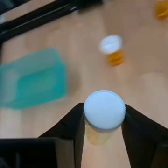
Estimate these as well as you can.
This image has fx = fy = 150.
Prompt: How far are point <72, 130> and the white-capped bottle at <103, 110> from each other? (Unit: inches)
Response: Approximately 1 inch

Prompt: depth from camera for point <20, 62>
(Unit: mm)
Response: Approximately 423 millimeters

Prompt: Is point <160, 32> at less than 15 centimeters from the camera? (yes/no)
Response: No

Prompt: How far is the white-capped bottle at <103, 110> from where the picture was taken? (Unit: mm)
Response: Approximately 90 millimeters

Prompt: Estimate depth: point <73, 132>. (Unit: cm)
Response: Approximately 7 centimeters

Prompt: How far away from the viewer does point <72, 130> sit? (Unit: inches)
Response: Approximately 3 inches

